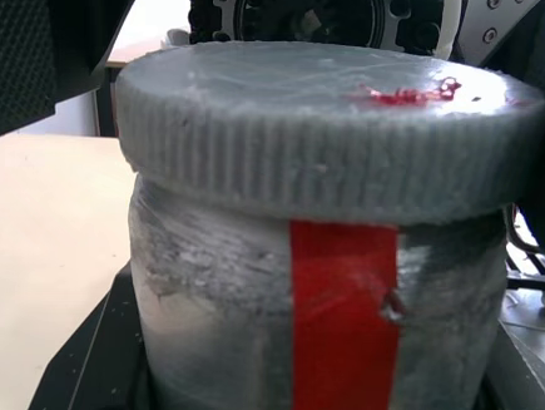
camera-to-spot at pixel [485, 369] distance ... 0.065 m
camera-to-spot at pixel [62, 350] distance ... 0.063 m
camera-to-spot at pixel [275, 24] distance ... 0.111 m
